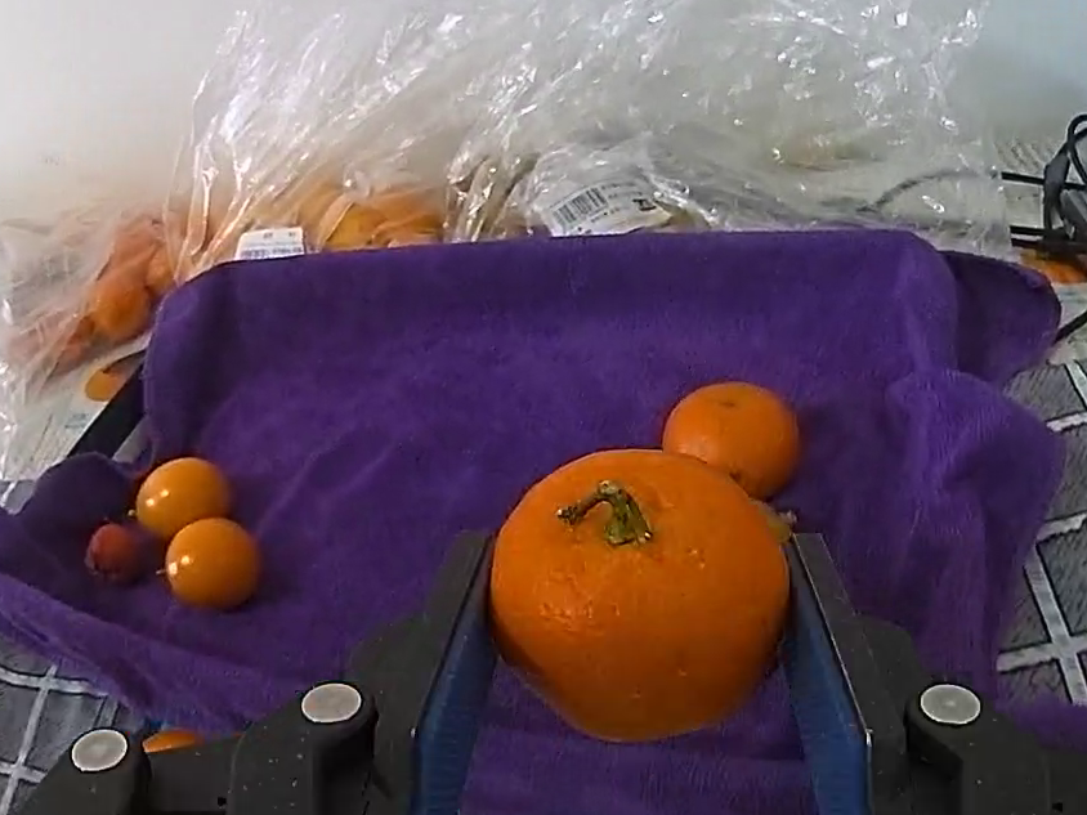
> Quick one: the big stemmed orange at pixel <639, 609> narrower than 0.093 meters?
Yes
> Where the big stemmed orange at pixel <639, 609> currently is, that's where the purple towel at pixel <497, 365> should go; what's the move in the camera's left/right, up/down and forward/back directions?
0.057 meters right, then 0.025 meters down, then 0.223 meters back
